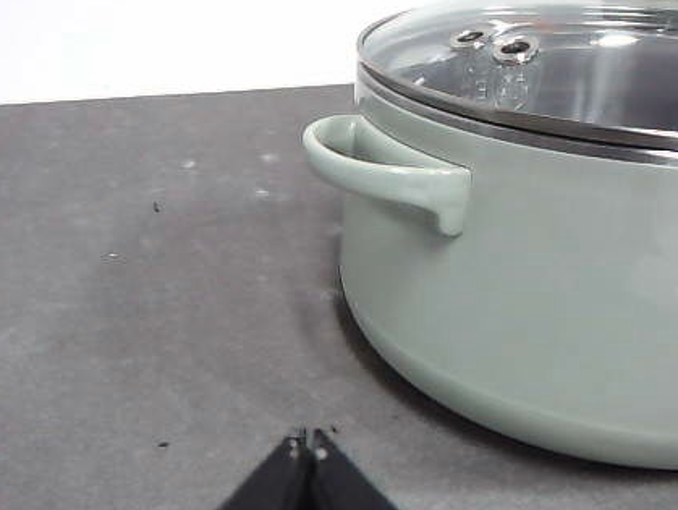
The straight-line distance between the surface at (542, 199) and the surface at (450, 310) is 0.058 m.
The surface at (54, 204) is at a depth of 0.512 m.
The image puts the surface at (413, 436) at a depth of 0.306 m.
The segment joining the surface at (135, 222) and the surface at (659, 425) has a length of 0.348 m.
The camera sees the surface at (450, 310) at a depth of 0.274 m.
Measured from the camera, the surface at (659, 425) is 0.257 m away.
